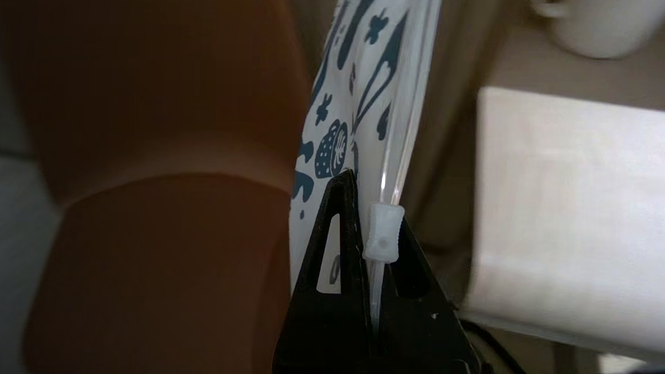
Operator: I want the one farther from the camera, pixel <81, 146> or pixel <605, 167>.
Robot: Pixel <81, 146>
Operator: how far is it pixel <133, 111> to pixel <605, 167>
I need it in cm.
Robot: 66.5 cm
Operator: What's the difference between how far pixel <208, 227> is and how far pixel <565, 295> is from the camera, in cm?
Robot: 40.1 cm
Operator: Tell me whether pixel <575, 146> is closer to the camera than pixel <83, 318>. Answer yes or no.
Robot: Yes
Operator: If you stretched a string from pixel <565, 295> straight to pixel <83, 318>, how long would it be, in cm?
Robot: 65.7 cm
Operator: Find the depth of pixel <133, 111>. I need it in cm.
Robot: 62.2 cm
